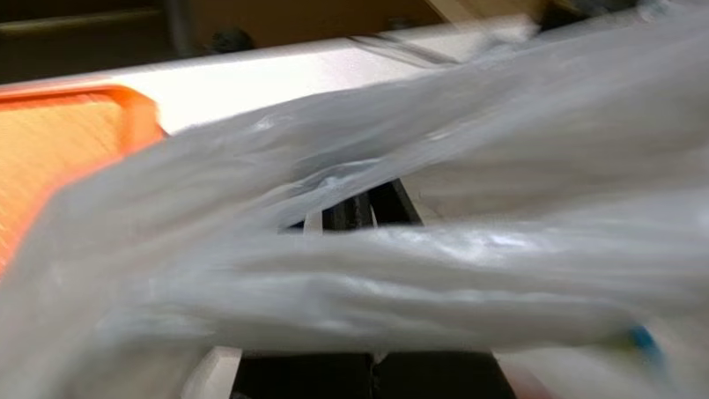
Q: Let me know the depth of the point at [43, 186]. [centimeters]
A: 42.3cm
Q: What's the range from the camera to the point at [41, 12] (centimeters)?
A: 200.9cm
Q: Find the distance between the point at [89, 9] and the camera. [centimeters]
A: 206.2cm
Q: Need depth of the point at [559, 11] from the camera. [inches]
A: 24.0in
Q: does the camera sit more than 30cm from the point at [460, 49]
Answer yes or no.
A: yes
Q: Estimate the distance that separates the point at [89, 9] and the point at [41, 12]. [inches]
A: 6.9in
